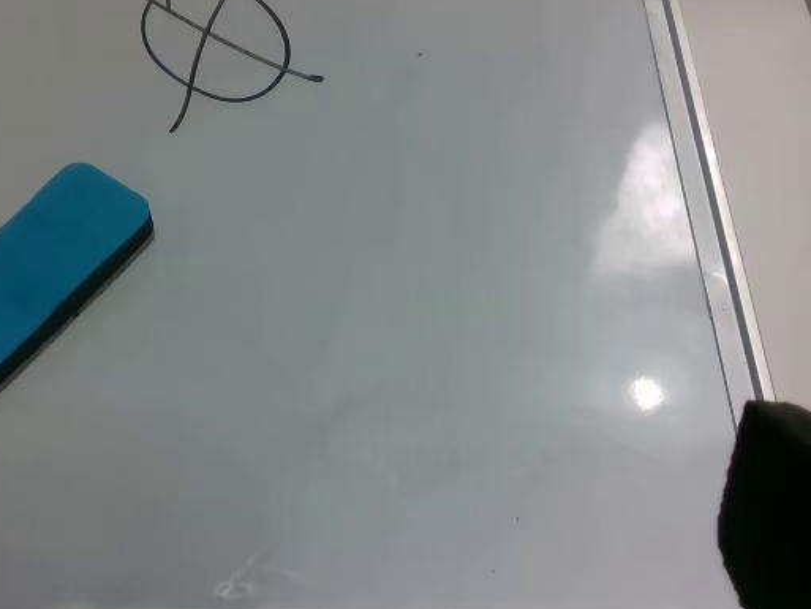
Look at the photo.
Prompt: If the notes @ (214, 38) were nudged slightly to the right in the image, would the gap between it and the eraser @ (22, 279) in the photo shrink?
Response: No.

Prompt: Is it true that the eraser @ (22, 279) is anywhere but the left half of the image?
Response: No.

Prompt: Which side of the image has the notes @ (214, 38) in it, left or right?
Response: Left.

